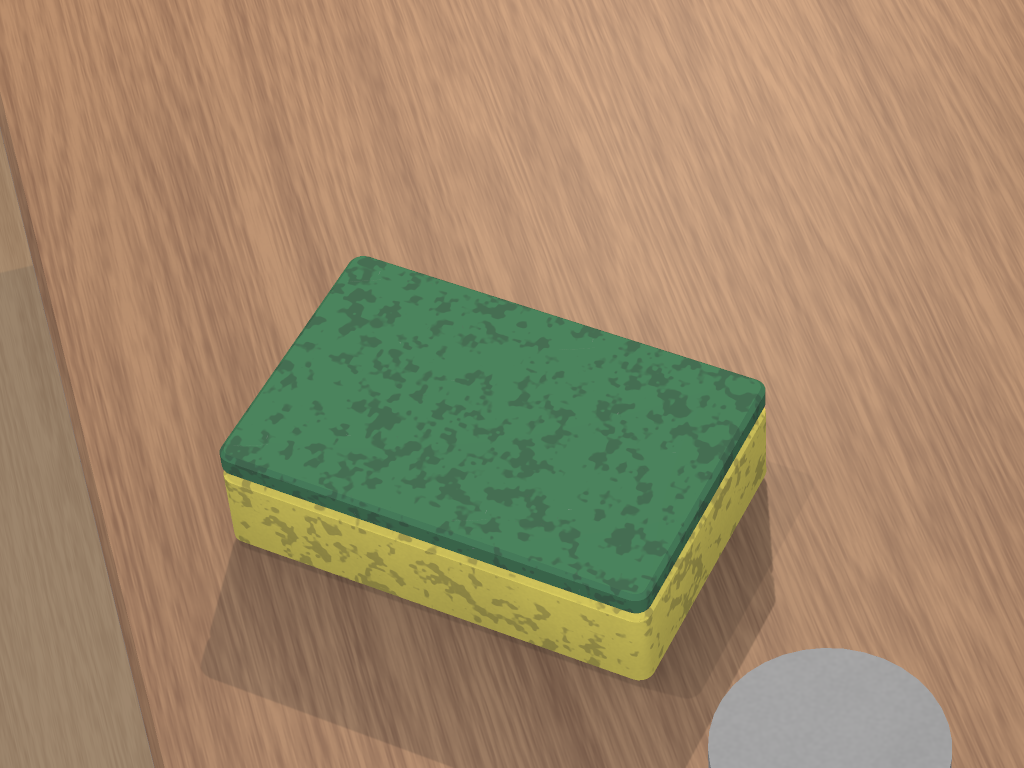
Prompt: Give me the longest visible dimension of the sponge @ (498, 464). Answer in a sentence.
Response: I'd guess 10.4 cm.

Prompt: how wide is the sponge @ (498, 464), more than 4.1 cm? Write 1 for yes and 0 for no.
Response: 1

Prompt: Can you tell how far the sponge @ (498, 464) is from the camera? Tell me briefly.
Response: Approximately 72.9 cm.

